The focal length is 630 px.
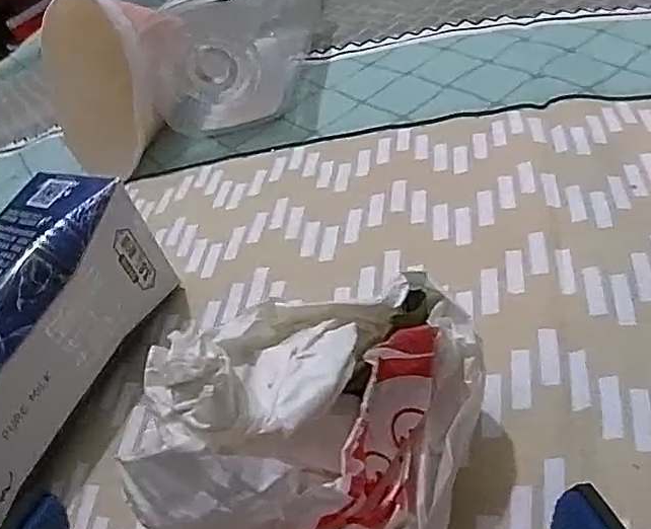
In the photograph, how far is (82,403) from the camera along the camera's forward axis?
178mm

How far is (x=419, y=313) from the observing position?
0.11m

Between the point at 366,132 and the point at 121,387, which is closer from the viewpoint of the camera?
the point at 121,387

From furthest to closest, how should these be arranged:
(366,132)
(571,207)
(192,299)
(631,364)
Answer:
(366,132) > (192,299) > (571,207) > (631,364)

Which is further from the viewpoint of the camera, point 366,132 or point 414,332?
point 366,132

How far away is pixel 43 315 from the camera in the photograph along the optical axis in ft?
0.49

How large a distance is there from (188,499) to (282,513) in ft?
0.05

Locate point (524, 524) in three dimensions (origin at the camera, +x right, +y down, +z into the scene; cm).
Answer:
(4.1, 5.1, 11.3)

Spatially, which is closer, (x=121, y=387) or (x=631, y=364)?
(x=631, y=364)

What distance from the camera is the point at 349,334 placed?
0.11 metres

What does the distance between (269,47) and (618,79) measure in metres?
0.14

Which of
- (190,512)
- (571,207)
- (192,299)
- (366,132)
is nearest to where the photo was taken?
(190,512)

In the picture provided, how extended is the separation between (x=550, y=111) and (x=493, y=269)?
0.265 feet

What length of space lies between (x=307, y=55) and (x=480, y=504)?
0.828ft

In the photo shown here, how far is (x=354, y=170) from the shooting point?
21.9cm

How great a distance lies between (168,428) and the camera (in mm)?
98

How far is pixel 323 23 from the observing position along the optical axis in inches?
13.42

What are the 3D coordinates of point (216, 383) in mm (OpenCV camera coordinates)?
(-17, 18, 94)

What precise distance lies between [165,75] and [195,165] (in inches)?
1.63

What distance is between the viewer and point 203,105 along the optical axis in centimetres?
26.1

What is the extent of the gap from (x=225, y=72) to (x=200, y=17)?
0.03 metres

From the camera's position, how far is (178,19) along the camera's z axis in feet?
0.78

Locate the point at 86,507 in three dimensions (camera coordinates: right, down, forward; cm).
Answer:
(-6.4, 6.4, 15.0)
